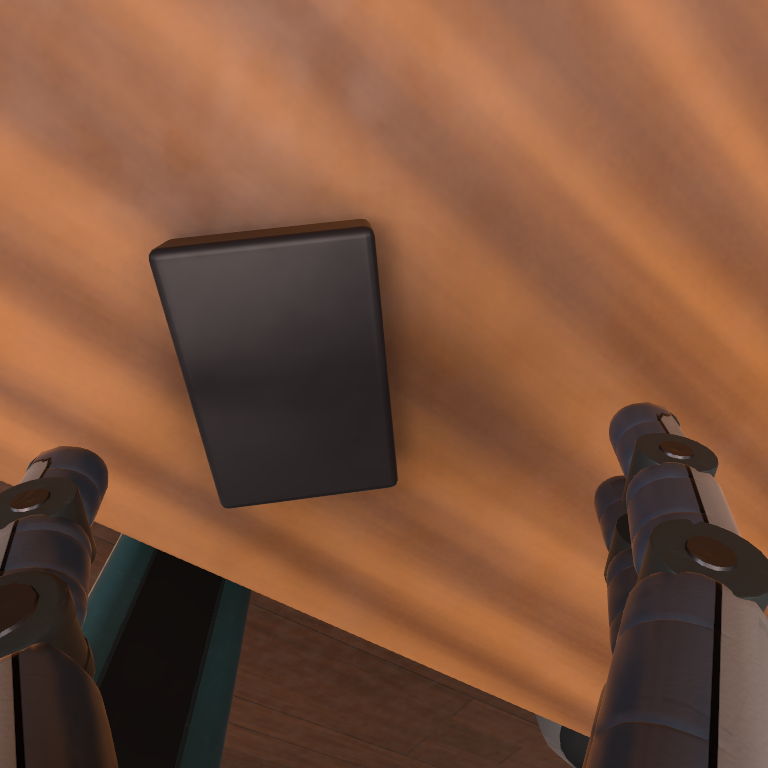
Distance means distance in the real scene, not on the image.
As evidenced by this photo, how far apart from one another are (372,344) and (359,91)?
0.072 metres

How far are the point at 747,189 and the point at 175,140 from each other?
18.1 cm

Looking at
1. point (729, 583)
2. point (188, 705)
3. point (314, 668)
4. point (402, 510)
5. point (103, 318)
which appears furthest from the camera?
point (314, 668)

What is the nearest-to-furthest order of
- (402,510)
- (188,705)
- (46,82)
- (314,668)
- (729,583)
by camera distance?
(729,583) → (46,82) → (402,510) → (188,705) → (314,668)

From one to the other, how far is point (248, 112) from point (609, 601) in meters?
0.151

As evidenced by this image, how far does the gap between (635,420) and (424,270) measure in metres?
0.086

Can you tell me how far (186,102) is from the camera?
141mm

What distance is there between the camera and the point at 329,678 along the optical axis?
164.9cm

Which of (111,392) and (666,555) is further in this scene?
(111,392)

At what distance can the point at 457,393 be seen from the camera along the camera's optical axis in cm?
18.9

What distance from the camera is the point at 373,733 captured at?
1.803m

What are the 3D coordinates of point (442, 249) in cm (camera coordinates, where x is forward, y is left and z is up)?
(16.5, -1.9, 4.4)

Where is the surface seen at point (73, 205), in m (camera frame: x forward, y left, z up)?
(0.149, 0.092, 0.053)

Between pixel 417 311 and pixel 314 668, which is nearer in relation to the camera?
pixel 417 311

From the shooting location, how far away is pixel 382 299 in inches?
6.72

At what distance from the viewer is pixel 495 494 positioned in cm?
21.2

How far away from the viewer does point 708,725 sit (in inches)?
1.85

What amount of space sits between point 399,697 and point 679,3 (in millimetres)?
1977

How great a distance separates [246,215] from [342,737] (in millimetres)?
2103

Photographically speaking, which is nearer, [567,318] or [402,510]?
[567,318]

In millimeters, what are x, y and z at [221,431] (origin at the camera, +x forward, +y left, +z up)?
(164, 53, -15)

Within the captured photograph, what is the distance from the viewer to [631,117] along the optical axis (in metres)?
0.153

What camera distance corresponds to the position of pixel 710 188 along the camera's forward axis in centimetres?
16.5
